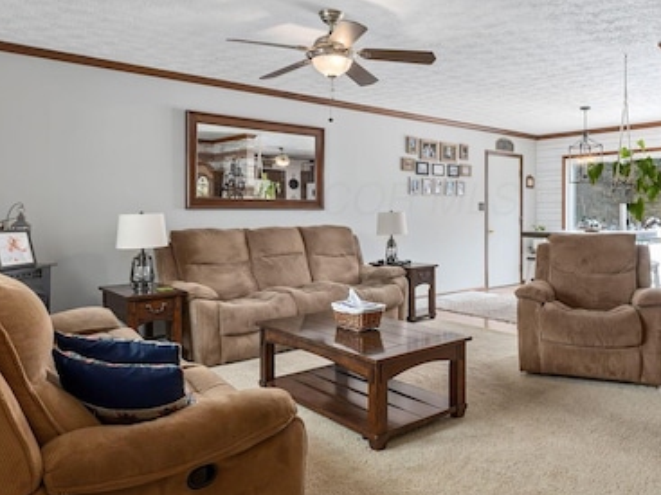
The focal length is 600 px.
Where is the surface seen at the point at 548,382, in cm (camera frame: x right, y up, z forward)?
(143, -88, 387)

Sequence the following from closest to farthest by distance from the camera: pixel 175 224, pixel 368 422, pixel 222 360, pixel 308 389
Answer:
pixel 368 422, pixel 308 389, pixel 222 360, pixel 175 224

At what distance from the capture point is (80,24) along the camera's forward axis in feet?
13.1

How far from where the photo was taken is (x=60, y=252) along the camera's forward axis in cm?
496

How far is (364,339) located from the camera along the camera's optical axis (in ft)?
10.9

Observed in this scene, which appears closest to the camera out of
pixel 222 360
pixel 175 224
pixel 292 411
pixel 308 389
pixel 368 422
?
pixel 292 411

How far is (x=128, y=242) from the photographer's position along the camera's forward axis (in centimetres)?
445

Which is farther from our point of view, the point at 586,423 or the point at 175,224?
the point at 175,224

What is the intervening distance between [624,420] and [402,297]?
8.79ft

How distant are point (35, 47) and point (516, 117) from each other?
5126 mm

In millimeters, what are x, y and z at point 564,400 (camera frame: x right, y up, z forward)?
(1403, -911, 3536)

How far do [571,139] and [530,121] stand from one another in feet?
4.04

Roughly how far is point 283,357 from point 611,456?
266 cm

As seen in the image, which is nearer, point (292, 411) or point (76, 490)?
point (76, 490)

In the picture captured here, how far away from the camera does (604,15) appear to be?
11.1ft

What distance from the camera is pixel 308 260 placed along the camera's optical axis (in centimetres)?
583

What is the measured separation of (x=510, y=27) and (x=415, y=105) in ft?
9.29

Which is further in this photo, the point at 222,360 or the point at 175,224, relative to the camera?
the point at 175,224

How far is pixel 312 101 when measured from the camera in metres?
6.22

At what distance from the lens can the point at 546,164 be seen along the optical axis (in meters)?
8.58

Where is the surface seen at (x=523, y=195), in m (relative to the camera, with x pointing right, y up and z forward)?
(2.87, 0.78, 8.62)

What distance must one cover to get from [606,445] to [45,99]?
4.50 meters

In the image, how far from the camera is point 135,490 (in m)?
1.75
